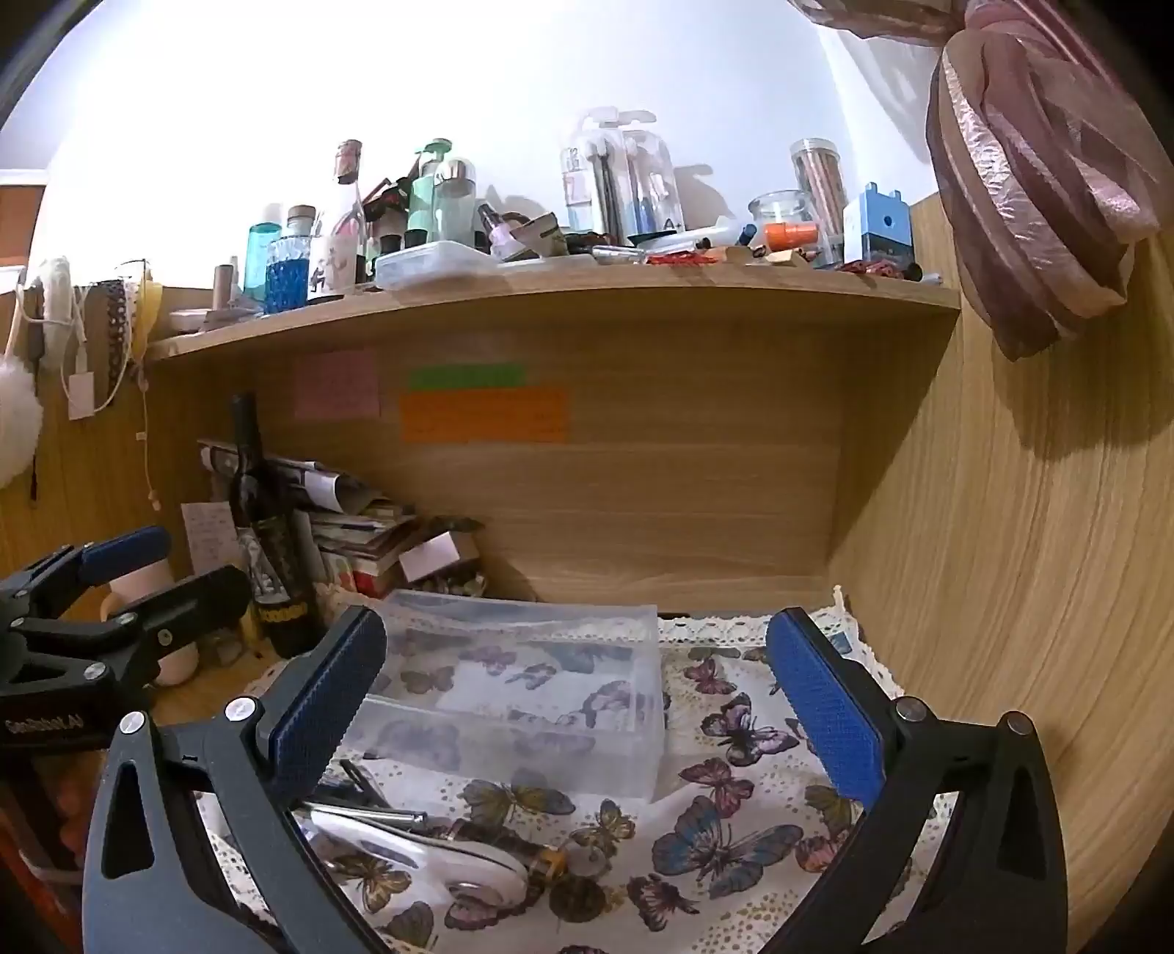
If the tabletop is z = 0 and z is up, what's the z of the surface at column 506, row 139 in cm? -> 57.0
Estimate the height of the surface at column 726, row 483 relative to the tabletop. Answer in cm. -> 14.7
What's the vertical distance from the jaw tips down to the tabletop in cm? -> 21.1
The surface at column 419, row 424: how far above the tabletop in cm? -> 21.3
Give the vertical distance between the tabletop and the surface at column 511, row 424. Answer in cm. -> 21.0
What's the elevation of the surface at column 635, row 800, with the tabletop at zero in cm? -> 0.0
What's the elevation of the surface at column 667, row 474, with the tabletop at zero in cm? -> 15.5
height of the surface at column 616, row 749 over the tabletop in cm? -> 5.7
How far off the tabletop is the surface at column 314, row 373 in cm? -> 28.8
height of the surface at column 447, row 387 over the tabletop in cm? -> 25.5
